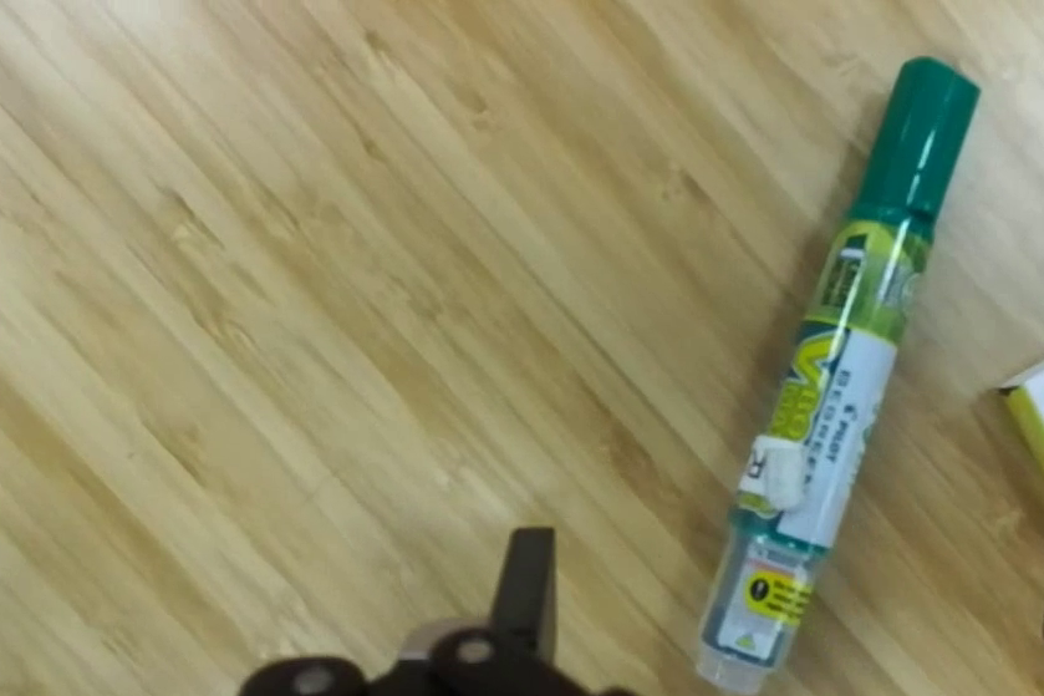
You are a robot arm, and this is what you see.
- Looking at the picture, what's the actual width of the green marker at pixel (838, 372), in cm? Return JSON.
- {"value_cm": 2}
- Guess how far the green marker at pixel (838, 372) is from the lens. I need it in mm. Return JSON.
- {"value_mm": 179}
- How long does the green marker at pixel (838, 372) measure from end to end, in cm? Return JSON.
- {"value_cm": 13}
